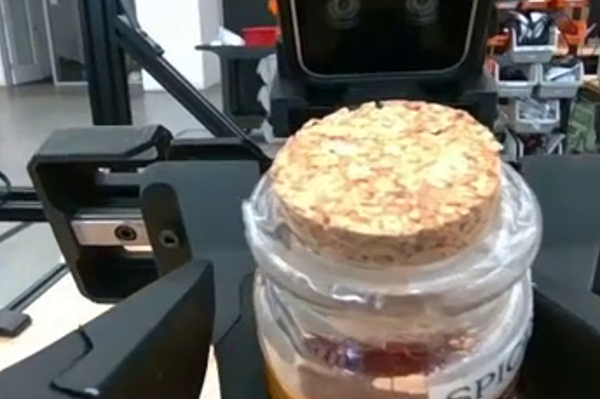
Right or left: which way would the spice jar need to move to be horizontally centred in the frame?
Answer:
left
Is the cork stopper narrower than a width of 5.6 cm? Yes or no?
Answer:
Yes
